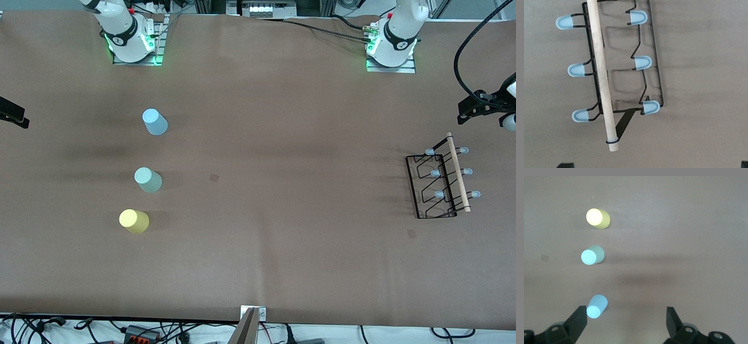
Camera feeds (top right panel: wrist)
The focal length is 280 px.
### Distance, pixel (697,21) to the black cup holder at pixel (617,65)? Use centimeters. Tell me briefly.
About 18.4 centimetres, straight-line.

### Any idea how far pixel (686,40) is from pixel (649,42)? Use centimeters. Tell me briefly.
About 7.2 centimetres.

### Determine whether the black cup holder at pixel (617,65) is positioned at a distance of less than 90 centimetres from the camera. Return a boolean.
True

